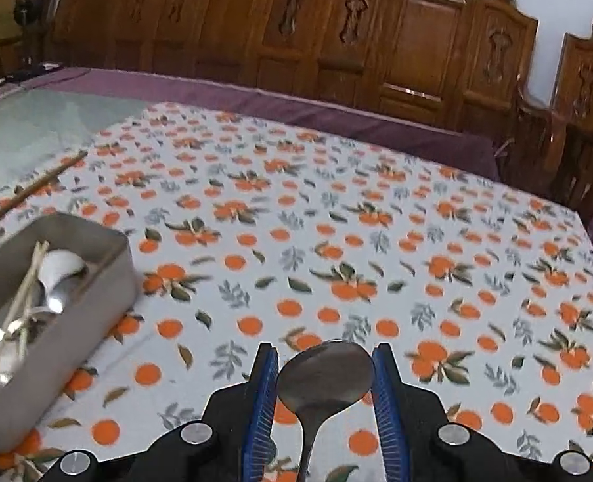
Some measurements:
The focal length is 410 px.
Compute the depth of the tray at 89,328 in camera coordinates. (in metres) 0.275 metres
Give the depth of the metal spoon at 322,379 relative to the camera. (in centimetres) 11.2 centimetres
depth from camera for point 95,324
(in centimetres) 28.2 centimetres
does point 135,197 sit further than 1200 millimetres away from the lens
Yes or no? no
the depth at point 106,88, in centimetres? 125.8 centimetres
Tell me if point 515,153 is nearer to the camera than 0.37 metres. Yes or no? no
